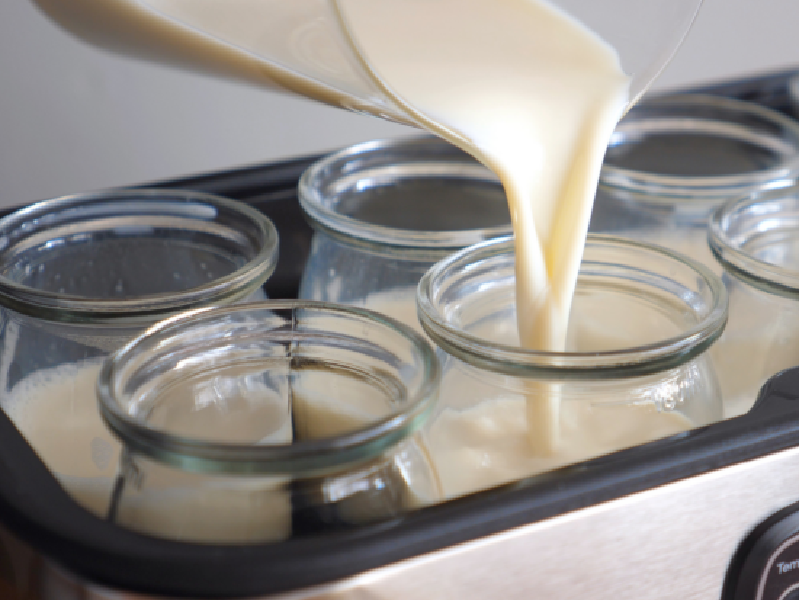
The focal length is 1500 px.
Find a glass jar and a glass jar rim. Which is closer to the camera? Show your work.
Glass jar: pixel (268, 423), depth ≈ 34.0 cm
Glass jar rim: pixel (262, 452), depth ≈ 28.7 cm
Comparison: 28.7 < 34.0
Closer: glass jar rim
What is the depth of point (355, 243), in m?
0.405
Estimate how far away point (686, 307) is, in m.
0.378
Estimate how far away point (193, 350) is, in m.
0.335
